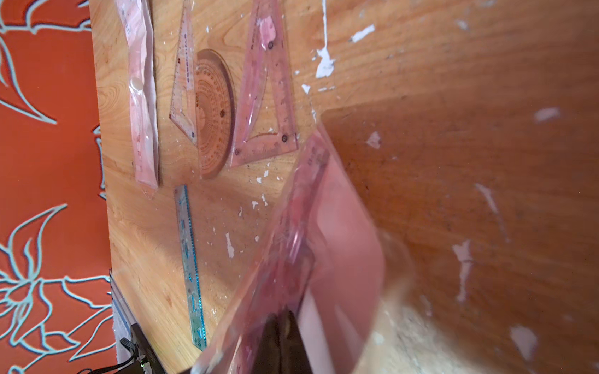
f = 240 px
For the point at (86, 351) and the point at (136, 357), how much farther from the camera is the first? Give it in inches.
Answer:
5.8 in
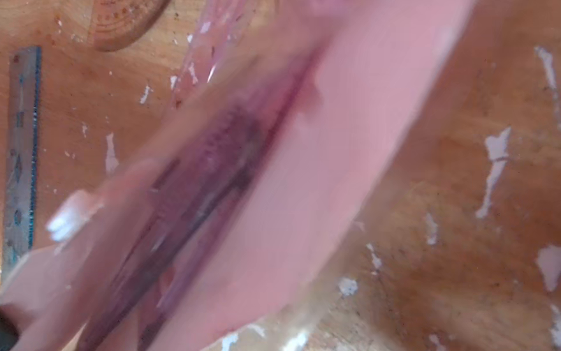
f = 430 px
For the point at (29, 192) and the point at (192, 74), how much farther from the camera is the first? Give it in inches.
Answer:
2.3 in
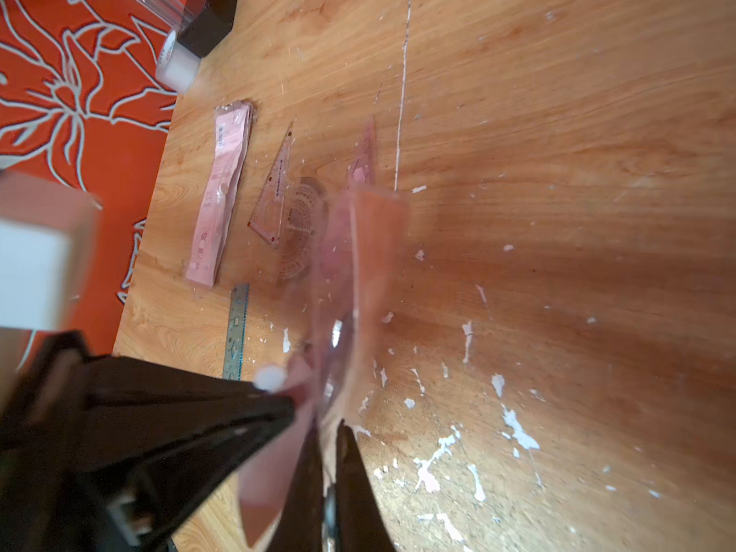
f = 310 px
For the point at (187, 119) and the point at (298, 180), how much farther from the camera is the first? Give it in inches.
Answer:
8.7 in
